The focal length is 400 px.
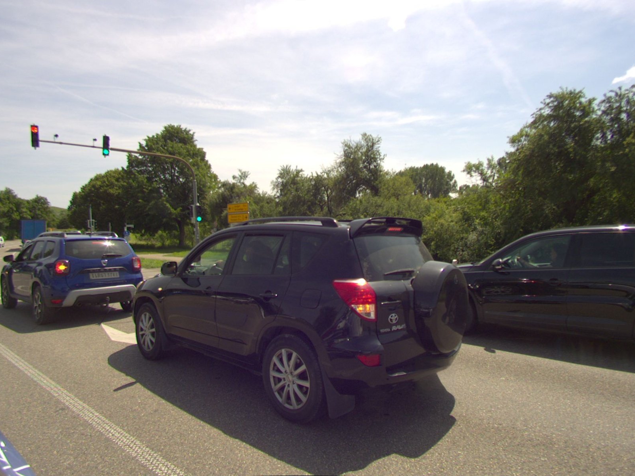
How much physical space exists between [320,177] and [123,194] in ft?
89.2

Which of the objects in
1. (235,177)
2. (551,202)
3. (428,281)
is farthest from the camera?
(235,177)

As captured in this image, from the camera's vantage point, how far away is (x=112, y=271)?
730 cm

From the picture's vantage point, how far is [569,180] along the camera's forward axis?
47.6ft

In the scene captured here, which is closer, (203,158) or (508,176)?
(508,176)

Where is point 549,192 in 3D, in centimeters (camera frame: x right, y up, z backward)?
(1012, 194, -1765)

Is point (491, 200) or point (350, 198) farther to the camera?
point (350, 198)

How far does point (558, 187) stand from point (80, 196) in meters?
50.0

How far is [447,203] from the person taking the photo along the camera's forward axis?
21.8 meters

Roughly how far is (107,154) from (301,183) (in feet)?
53.3

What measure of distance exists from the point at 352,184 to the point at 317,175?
15.1 ft

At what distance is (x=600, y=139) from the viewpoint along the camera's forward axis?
14.4 metres

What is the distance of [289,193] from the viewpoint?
27.5m

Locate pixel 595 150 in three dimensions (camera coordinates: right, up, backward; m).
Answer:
(9.77, 2.98, -14.28)

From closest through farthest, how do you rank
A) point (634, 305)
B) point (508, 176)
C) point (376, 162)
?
point (634, 305), point (508, 176), point (376, 162)

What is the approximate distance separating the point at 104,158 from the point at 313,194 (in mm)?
13671

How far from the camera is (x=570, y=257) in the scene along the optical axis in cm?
532

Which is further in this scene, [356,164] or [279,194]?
[279,194]

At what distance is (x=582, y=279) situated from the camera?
5.13 metres

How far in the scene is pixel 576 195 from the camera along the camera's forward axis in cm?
1437

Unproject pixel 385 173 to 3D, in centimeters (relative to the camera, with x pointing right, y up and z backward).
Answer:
(451, 420, -2668)

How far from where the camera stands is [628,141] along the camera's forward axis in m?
13.0

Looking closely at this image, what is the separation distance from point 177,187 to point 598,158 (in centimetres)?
3966
